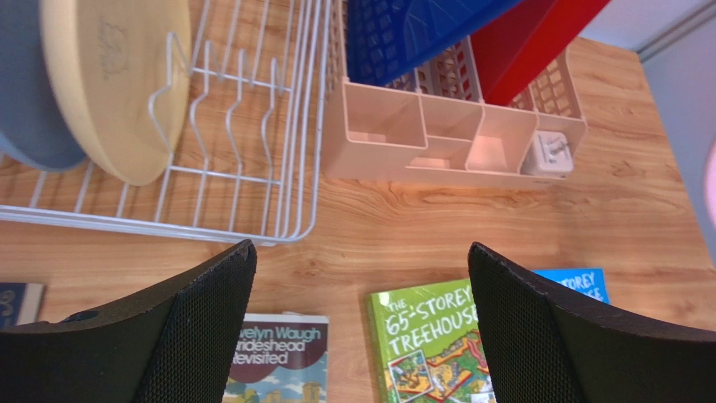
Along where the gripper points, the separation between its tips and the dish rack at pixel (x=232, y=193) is 6.3 inches.
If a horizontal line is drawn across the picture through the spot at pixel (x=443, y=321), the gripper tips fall above it.
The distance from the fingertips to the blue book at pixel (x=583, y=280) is 16.6 inches.
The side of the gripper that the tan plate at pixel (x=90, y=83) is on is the left.
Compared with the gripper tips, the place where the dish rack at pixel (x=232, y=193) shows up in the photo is higher.
